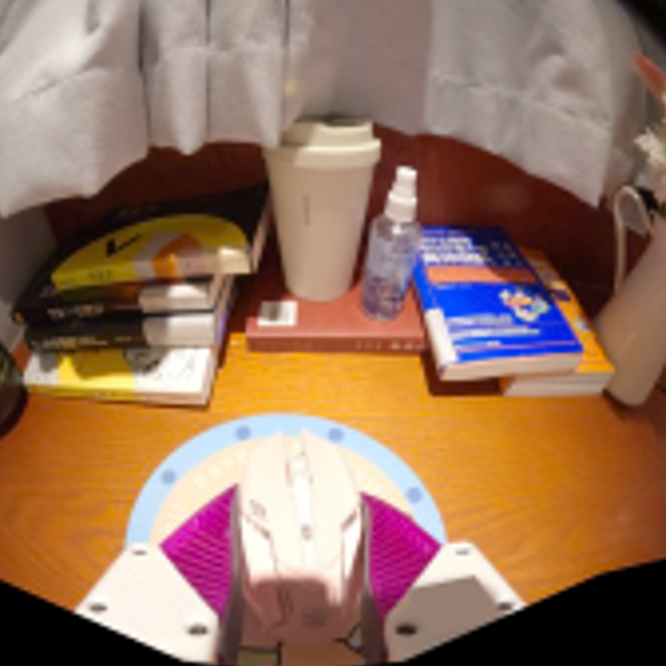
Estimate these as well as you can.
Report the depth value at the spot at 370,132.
22.8 cm
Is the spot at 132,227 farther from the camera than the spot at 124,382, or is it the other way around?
The spot at 132,227
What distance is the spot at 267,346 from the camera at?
30.3 cm
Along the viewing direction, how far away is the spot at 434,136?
31.7 cm
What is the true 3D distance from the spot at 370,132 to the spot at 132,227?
24.7 cm
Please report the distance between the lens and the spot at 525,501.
21.7 cm
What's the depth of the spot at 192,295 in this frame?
25.1 cm
